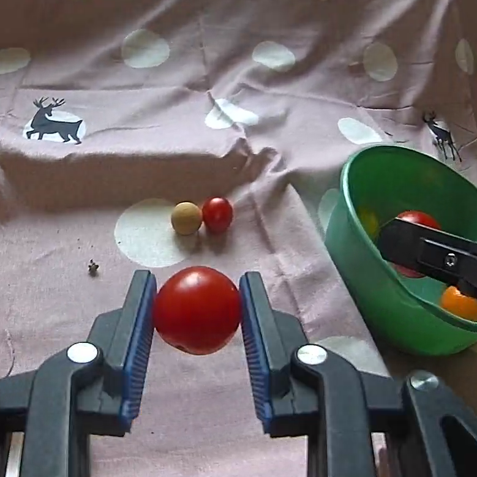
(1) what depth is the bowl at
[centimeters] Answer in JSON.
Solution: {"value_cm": 33.9}
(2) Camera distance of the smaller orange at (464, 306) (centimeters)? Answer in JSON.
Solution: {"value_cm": 24.5}
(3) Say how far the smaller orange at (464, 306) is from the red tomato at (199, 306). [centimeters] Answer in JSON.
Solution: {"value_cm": 26.8}
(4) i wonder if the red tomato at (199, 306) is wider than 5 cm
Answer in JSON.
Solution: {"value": false}
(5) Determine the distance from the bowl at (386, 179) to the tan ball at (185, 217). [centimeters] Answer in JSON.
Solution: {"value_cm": 20.1}
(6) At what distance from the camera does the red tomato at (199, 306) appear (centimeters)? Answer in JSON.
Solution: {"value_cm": 10.3}
